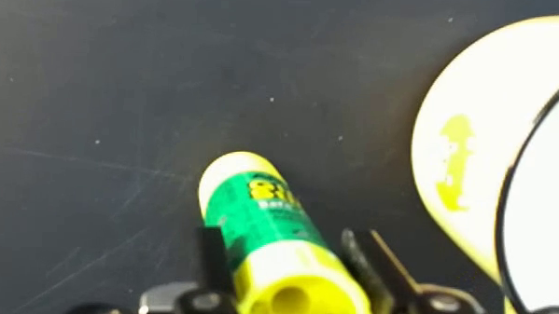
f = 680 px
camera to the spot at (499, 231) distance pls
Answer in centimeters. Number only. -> 17.8
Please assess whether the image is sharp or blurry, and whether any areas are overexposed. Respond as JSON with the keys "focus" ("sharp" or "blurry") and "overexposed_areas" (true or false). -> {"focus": "blurry", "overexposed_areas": true}
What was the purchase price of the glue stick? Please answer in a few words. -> The photo cannot show that.
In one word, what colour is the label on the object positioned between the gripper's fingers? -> Green
